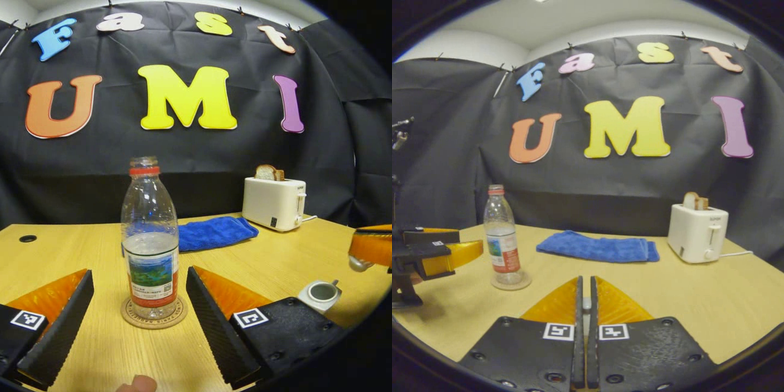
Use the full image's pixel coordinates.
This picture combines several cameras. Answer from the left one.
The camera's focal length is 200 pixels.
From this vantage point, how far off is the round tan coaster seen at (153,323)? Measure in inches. 6.4 in
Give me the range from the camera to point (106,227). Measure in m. 0.488 m
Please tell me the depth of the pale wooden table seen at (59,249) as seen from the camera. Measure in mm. 313 mm
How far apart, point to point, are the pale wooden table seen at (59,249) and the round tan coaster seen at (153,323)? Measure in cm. 28.7 cm
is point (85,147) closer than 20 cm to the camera no
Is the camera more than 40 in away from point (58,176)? no
